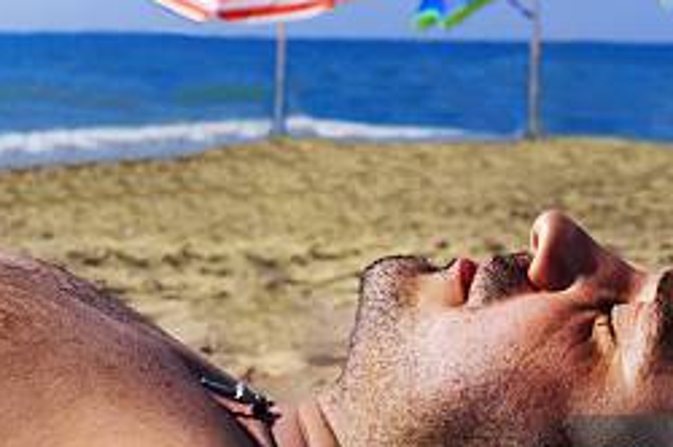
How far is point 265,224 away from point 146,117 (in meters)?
13.2

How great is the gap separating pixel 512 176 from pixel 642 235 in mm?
4510

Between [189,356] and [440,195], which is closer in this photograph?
[189,356]

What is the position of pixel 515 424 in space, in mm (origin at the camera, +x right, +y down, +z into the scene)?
(225, 252, 2118)

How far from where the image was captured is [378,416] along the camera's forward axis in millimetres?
2215

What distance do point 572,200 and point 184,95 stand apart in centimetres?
1774

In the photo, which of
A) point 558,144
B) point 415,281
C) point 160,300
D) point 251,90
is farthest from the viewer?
point 251,90

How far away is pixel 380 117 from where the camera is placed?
3031 cm

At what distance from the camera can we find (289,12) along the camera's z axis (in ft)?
45.1

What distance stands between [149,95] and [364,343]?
26018mm

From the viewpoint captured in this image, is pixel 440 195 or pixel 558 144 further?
pixel 558 144

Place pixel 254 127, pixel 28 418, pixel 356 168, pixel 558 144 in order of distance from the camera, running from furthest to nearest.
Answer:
1. pixel 254 127
2. pixel 558 144
3. pixel 356 168
4. pixel 28 418

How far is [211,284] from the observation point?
780cm

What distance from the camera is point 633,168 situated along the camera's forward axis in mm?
15184

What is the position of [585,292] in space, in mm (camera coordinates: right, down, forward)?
(326, 90, 2205)

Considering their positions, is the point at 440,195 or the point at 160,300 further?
the point at 440,195

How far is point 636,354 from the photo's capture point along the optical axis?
2.14 meters

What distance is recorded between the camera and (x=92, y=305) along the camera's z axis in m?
2.34

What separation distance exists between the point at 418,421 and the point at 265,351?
394cm

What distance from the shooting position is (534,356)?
2140 mm

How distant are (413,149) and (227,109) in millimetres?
8880

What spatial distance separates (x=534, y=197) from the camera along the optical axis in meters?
12.7

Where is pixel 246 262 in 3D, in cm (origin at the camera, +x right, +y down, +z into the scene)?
(-45, 20, 860)
